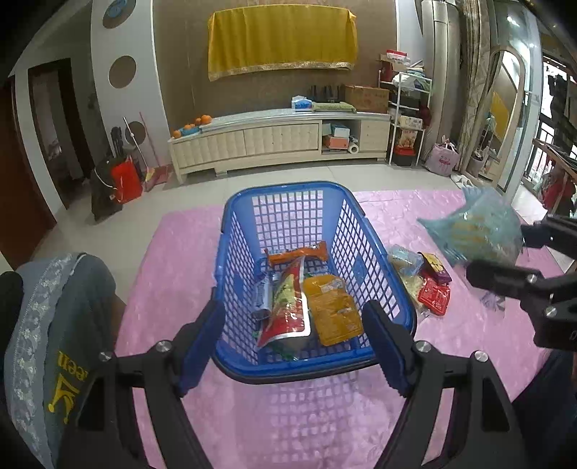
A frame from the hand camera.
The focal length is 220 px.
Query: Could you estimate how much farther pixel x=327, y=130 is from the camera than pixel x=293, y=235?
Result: Subtracting the depth of pixel x=293, y=235 from that of pixel x=327, y=130 gives 1.11 m.
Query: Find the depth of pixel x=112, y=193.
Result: The image puts pixel x=112, y=193 at a depth of 1.26 m.
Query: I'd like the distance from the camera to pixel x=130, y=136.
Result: The z-distance from the camera to pixel x=130, y=136 is 1.37 m.
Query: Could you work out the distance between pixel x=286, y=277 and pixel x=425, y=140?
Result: From pixel x=286, y=277 to pixel x=425, y=140 it is 1.89 m.
